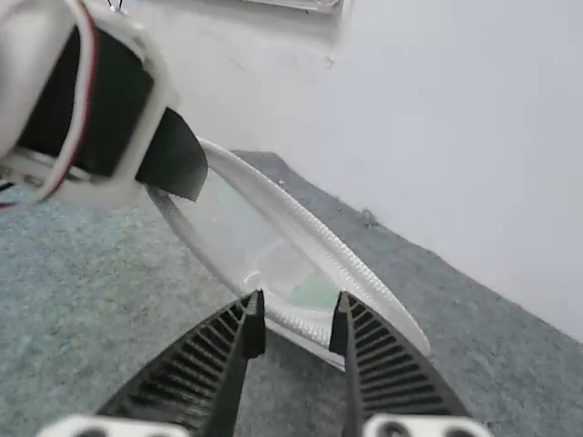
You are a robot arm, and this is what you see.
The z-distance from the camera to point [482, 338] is 345 mm.
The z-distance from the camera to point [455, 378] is 303 mm.
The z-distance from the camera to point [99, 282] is 331 mm.
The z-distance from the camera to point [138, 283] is 337 mm.
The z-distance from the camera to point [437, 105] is 450 mm.
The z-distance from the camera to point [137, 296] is 324 mm.
